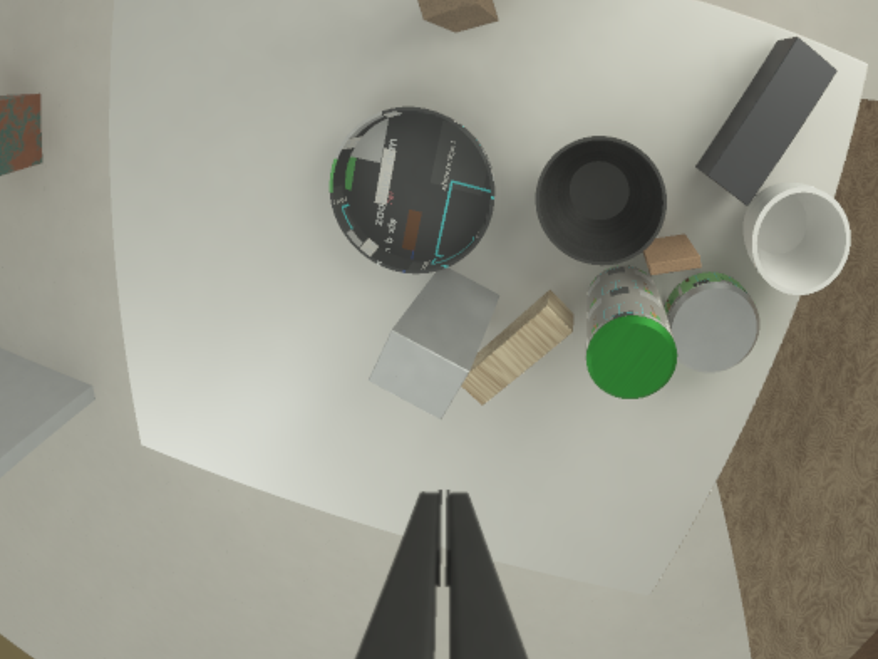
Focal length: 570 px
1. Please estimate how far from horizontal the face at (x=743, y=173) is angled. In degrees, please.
0°
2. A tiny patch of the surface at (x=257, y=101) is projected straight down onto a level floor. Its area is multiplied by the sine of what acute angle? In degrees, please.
90°
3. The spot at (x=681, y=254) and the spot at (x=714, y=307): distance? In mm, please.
66 mm
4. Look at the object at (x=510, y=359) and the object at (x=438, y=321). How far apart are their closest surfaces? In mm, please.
13 mm
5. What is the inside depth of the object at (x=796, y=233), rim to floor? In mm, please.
61 mm
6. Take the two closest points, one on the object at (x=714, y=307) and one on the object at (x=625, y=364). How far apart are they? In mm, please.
5 mm
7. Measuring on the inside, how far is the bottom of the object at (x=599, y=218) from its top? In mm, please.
49 mm
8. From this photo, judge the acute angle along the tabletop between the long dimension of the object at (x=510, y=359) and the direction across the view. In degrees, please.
48°
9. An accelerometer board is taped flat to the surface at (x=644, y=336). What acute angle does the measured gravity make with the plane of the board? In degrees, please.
89°
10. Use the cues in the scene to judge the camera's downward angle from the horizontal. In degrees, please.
62°
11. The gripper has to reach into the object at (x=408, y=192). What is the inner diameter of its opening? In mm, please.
140 mm
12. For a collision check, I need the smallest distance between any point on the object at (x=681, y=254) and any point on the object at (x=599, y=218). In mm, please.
6 mm
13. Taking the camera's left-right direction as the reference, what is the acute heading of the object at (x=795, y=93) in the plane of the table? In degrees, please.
62°
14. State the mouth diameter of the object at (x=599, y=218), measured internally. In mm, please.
95 mm
